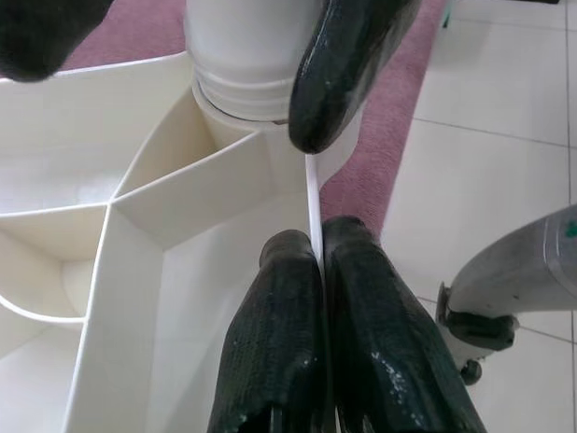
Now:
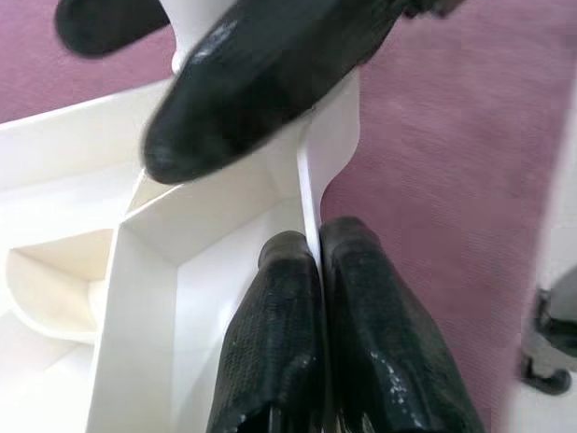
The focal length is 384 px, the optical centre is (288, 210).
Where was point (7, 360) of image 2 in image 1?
out of view
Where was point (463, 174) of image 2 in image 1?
hidden
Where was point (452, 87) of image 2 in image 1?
hidden
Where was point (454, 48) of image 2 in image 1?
hidden
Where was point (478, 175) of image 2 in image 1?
hidden
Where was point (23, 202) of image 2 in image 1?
out of view
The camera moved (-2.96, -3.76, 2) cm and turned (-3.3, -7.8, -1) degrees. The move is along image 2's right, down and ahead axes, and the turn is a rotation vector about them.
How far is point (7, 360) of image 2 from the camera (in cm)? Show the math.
In image 1: out of view, so can't triangulate
Depth by eye ≈ 15.1 cm
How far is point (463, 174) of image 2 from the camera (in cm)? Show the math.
In image 1: hidden, so can't triangulate
Depth by eye ≈ 14.2 cm
